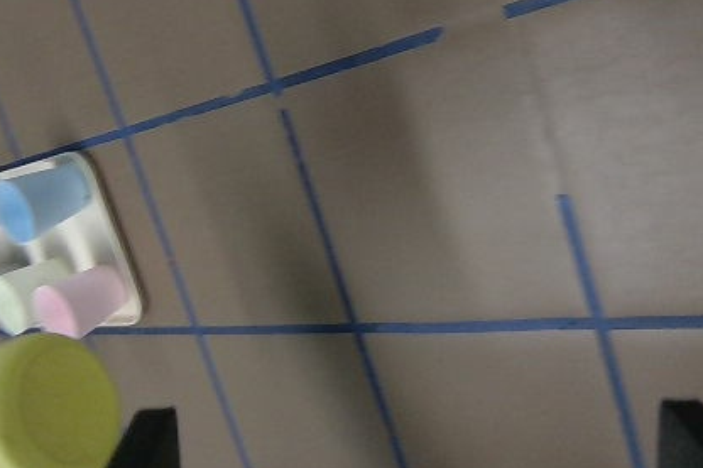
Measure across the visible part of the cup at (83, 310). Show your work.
Actual size: about 6.8 cm
Endpoints: (71, 275), (91, 331)
Size in pixels = sqrt((91 - 71)^2 + (331 - 275)^2) = 59 px
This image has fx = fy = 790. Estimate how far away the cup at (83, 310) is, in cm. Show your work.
Depth = focal length * actual size / size in pixels = 790 * 6.8 / 59 = 91.1 cm
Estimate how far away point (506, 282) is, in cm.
62.3
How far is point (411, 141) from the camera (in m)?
0.632
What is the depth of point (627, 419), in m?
0.598
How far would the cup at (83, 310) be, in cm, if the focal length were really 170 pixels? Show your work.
Depth = focal length * actual size / size in pixels = 170 * 6.8 / 59 = 19.6 cm
